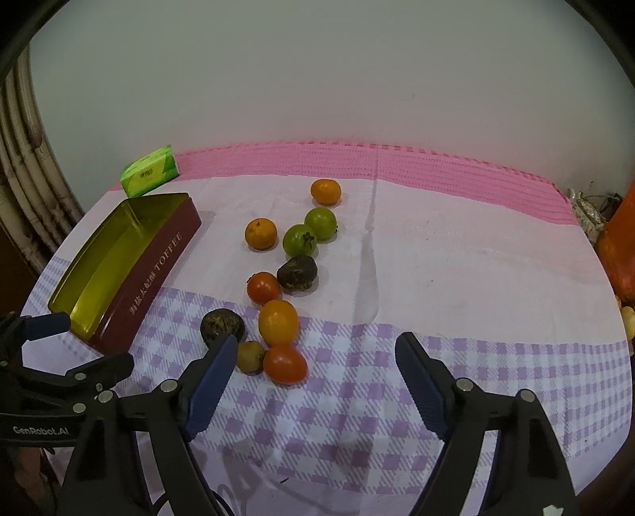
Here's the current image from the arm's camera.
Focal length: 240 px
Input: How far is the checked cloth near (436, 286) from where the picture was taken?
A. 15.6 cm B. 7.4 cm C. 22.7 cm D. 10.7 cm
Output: C
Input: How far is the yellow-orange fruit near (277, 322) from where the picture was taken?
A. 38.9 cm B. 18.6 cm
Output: B
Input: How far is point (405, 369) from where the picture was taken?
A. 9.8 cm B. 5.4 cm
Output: A
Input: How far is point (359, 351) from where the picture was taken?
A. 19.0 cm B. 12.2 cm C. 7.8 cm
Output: A
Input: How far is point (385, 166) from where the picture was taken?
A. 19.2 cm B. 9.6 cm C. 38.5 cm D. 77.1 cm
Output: C
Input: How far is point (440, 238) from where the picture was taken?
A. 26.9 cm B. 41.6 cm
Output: A
